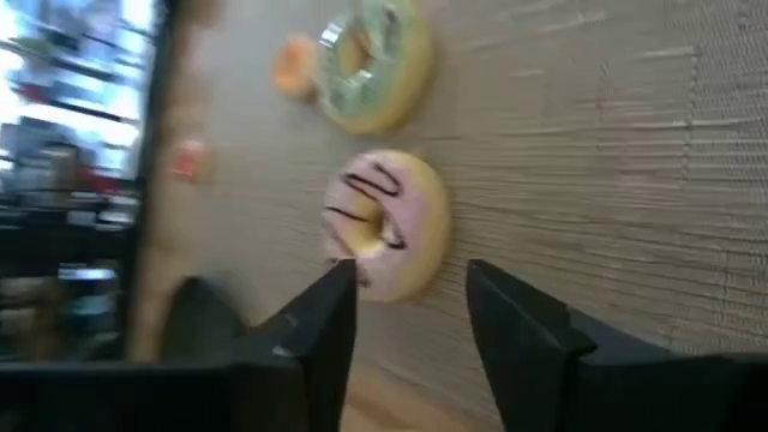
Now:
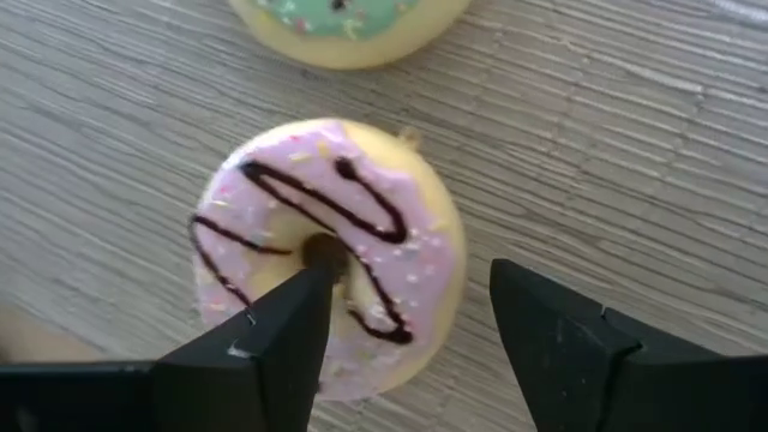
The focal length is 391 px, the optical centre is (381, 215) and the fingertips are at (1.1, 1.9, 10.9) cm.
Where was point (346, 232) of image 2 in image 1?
[381, 198]
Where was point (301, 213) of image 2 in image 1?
[363, 193]
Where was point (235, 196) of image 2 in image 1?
[339, 191]
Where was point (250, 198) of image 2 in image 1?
[344, 190]
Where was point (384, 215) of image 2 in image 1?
[393, 185]
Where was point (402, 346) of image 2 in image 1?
[402, 250]
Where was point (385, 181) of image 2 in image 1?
[394, 170]
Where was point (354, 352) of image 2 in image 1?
[383, 258]
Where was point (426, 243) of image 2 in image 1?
[411, 195]
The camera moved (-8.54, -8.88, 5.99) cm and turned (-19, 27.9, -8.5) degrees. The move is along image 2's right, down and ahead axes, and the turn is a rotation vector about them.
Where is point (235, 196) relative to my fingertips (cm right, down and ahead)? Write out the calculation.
Same point in image 1: (339, 191)
Lens distortion: small
Corrected for the turn = (339, 191) rotated by (19, -27.9, 8.5) degrees = (117, 5)
Parallax in y = 5 − 196 = -191 px
Pixels from centre = 5 − 215 = -210 px
Depth = (focal length × move down − pixels from centre × move ahead) / parallax = (391 × (-8.88) − (-210) × 5.99) / (-191) = (-3472.08 − (-1257.9)) / (-191) = -2214.18 / (-191) = 11.6 cm
Right of the camera = (x − centre x) × depth / focal length = (235 − 381) × 11.6 / 391 = -4.3 cm
Down from the camera = (y − centre y) × depth / focal length = (196 − 215) × 11.6 / 391 = -0.6 cm
From the fingertips = (right, down, depth) − fingertips = (-4.3, -0.6, 11.6) − (1.1, 1.9, 10.9) = (-5.4, -2.5, 0.7) cm
Would closing now pinch that exact spot? no
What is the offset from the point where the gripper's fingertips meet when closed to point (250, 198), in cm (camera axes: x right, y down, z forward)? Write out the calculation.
Same point in image 1: (344, 190)
Lens distortion: small
Corrected for the turn = (344, 190) rotated by (19, -27.9, 8.5) degrees = (125, 5)
Parallax in y = 5 − 198 = -193 px
Pixels from centre = 5 − 215 = -210 px
Depth = (focal length × move down − pixels from centre × move ahead) / parallax = (391 × (-8.88) − (-210) × 5.99) / (-193) = (-3472.08 − (-1257.9)) / (-193) = -2214.18 / (-193) = 11.5 cm
Right of the camera = (x − centre x) × depth / focal length = (250 − 381) × 11.5 / 391 = -3.9 cm
Down from the camera = (y − centre y) × depth / focal length = (198 − 215) × 11.5 / 391 = -0.5 cm
From the fingertips = (right, down, depth) − fingertips = (-3.9, -0.5, 11.5) − (1.1, 1.9, 10.9) = (-5.0, -2.4, 0.6) cm
Would closing now pinch that exact spot? no
